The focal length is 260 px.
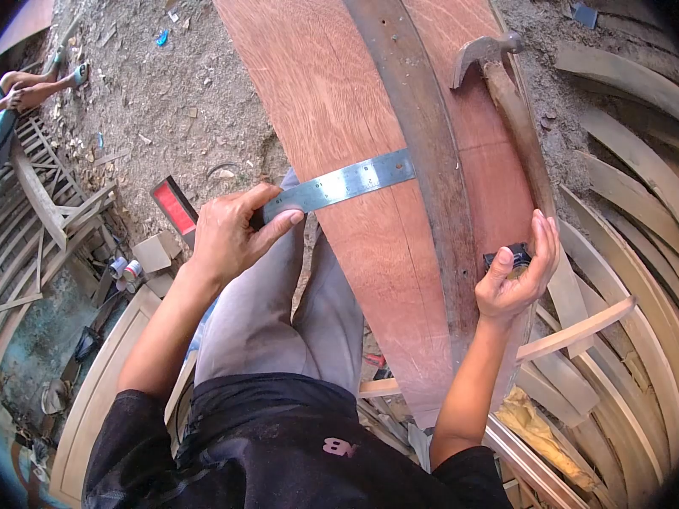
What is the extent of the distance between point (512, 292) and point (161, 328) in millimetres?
414

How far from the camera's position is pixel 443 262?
1.000ft

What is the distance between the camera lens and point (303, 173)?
26.8cm

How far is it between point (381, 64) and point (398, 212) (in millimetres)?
162

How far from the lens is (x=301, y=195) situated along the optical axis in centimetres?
28.0

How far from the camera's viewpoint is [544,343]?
442 mm

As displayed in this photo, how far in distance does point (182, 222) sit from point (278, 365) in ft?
0.960

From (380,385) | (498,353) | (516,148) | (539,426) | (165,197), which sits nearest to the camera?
(516,148)

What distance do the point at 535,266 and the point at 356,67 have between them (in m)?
0.275

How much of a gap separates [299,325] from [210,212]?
412 mm

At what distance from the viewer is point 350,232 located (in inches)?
12.02

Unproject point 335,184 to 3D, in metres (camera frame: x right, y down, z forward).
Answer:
(-0.004, -0.075, 0.271)

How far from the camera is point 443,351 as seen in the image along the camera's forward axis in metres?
0.419

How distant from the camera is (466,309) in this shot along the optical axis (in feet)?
1.105

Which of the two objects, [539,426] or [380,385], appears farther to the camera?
[539,426]

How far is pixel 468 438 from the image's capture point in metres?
0.296

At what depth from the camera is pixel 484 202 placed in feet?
0.877

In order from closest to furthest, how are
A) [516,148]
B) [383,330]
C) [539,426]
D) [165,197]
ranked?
[516,148], [165,197], [383,330], [539,426]

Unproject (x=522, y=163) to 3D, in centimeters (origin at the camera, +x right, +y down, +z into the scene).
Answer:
(20.4, -10.1, 22.4)

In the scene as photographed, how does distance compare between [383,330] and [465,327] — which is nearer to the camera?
[465,327]

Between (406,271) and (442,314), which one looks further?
(442,314)

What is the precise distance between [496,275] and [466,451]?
0.278 meters

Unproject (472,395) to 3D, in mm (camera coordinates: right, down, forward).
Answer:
(199, 208, 310)
